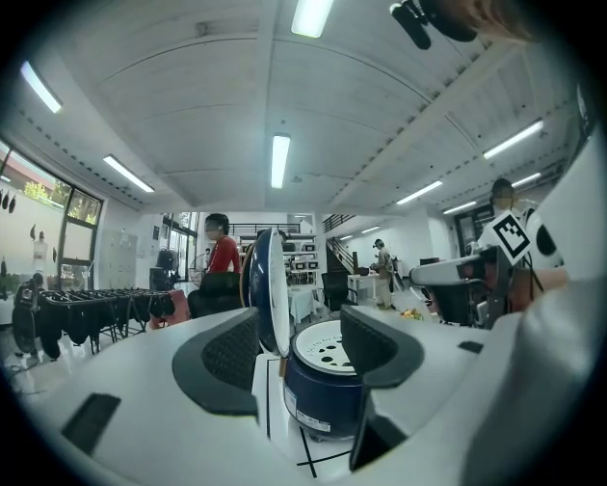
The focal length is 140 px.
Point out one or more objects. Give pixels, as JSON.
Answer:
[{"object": "cooker", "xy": [323, 383]}]

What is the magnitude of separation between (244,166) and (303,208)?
2.030 meters

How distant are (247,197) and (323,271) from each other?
2.631 metres

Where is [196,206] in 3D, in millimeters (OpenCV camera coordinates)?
(-2714, -901, 3110)

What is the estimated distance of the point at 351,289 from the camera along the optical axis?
8.386 feet

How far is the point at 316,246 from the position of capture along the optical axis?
11.874ft

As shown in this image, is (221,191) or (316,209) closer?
(221,191)

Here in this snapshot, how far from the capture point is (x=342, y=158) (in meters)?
2.219

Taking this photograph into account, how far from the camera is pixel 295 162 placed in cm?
226.8

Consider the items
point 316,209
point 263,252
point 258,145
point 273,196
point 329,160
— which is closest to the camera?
point 263,252

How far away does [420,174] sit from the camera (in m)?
2.476

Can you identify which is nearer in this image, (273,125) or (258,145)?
(273,125)

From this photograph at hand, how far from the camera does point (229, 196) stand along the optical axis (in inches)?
123.50

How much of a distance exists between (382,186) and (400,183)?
0.453m

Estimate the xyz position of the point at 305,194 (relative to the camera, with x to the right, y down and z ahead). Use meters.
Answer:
(0.060, -1.204, 3.466)

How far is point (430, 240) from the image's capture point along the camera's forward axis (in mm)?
3782

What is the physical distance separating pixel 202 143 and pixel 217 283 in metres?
1.975

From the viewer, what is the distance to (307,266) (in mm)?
3384
